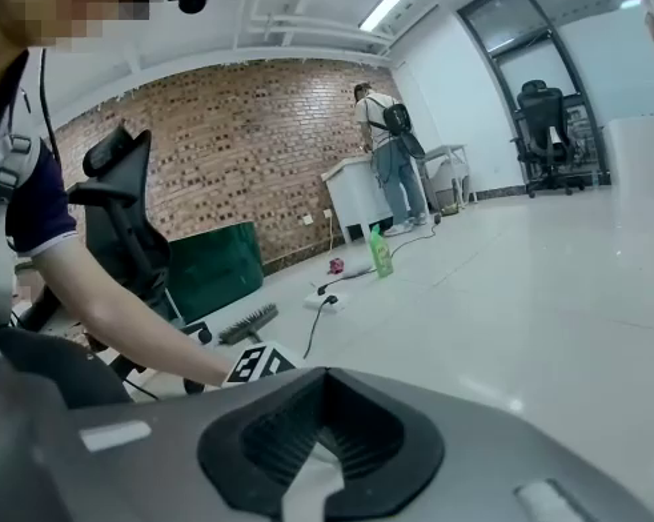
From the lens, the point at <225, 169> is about 6 ft away.
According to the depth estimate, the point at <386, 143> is 5 ft from the camera.
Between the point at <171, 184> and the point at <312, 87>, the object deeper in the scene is the point at <312, 87>.
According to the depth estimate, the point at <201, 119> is 5 ft from the camera.
